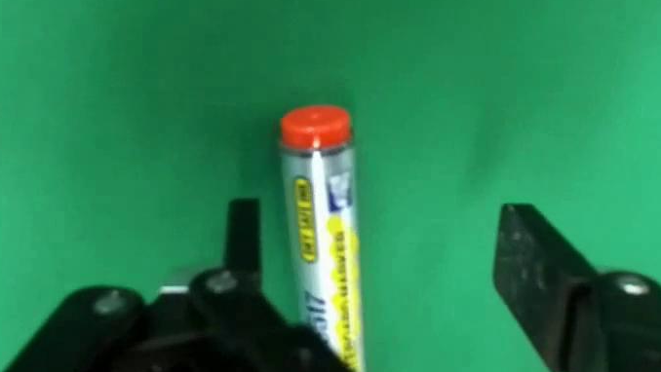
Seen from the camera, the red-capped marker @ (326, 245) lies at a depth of 18.1 centimeters.
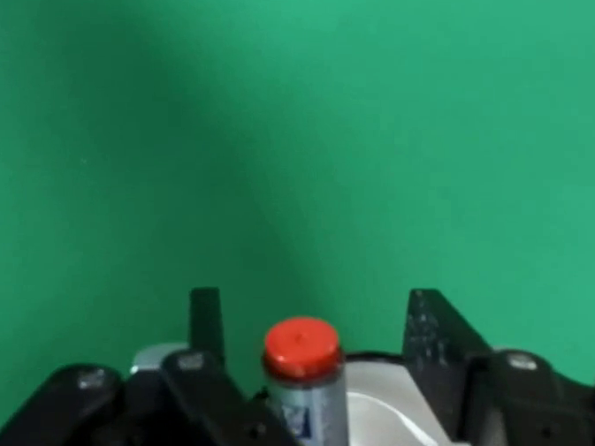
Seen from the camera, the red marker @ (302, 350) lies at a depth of 15.4 centimeters.
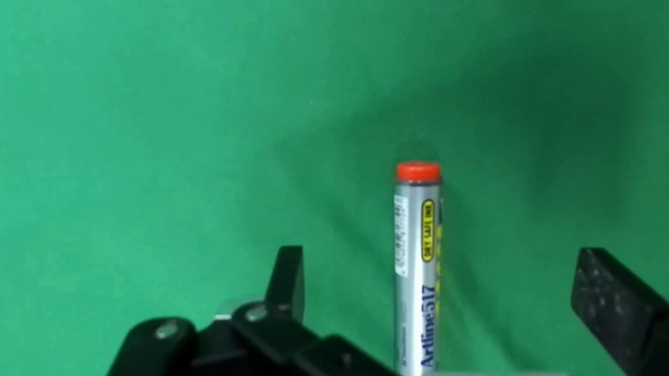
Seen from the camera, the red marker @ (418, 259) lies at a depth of 19.7 centimeters.
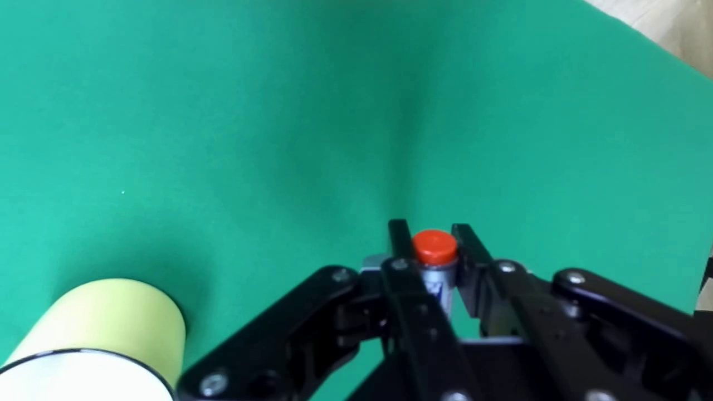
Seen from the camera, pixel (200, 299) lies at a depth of 29.1 centimeters.
